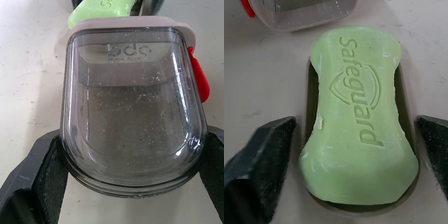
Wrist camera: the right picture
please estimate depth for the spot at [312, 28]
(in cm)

The spot at [312, 28] sits about 13.2 cm away.

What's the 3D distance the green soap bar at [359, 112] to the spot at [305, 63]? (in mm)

Around 60 mm.

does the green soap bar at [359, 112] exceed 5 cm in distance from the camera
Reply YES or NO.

YES

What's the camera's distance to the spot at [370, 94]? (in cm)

It's 8.1 cm away.

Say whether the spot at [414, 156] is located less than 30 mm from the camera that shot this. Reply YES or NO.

NO

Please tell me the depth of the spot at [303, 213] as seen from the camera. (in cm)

Around 8.0 cm.

